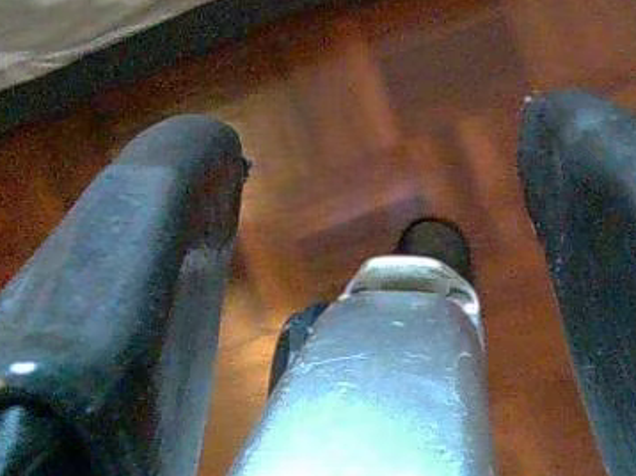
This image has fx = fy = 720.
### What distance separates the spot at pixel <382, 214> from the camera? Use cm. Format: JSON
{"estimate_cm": 69.7}

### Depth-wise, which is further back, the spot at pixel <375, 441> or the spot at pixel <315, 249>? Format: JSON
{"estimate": "spot at pixel <315, 249>"}

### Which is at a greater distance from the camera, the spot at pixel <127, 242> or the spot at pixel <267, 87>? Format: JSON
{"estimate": "spot at pixel <267, 87>"}

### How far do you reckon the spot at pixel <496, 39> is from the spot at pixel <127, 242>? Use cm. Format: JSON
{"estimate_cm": 66.0}

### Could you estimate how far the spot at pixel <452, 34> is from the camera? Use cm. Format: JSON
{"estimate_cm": 66.8}

